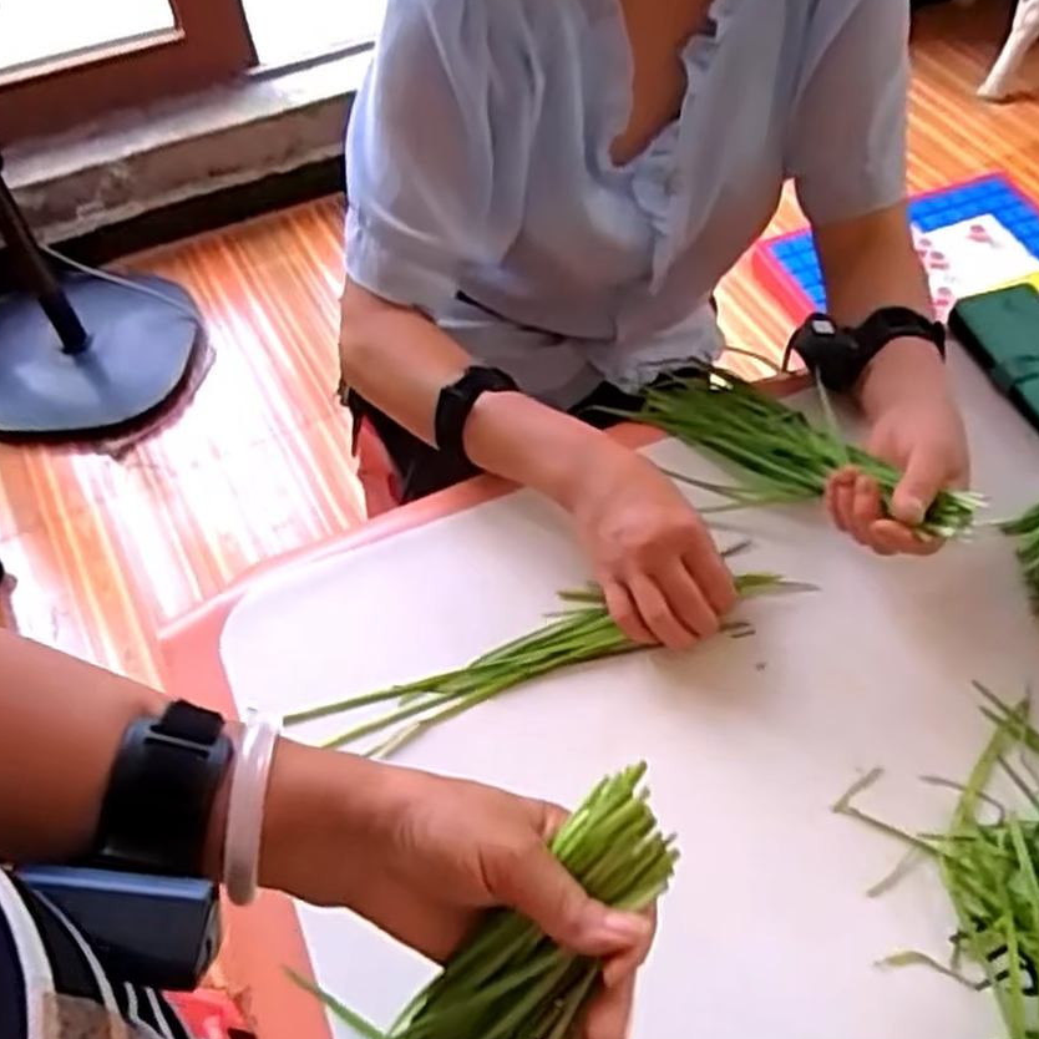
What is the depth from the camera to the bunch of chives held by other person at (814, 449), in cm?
65.9
